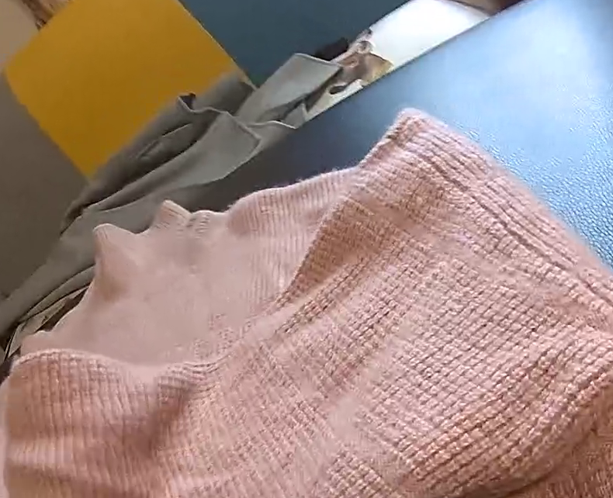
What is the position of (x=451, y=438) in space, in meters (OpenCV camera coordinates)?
(0.034, 0.040, 0.099)

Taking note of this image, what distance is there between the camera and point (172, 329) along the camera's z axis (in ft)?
0.808

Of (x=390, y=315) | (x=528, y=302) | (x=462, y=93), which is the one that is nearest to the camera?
(x=528, y=302)

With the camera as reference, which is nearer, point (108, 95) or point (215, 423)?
point (215, 423)

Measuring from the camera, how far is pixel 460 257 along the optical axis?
14.4 centimetres

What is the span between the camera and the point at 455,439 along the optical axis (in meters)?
0.098

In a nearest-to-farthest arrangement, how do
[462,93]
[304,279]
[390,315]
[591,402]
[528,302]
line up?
[591,402] → [528,302] → [390,315] → [304,279] → [462,93]

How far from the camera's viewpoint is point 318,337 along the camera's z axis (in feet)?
0.551

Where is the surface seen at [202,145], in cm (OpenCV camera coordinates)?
(-16.6, -17.8, 78.6)

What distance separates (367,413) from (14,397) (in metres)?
0.118

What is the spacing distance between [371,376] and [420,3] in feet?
2.576

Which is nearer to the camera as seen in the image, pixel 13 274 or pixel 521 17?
pixel 521 17

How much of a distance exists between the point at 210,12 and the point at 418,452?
2.942 ft

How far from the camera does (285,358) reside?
17.0cm

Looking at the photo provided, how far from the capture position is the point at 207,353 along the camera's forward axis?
0.206m

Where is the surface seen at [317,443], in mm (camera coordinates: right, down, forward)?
(4, 52, 123)

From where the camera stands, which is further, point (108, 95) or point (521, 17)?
point (108, 95)

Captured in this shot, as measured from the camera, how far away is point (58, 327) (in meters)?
0.352

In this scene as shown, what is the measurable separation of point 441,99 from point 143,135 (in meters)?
0.621

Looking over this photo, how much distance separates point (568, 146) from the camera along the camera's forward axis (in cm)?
19.9

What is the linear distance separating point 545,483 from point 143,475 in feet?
0.426

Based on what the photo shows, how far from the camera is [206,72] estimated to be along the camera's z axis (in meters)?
0.852

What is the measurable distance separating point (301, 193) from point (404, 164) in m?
0.099
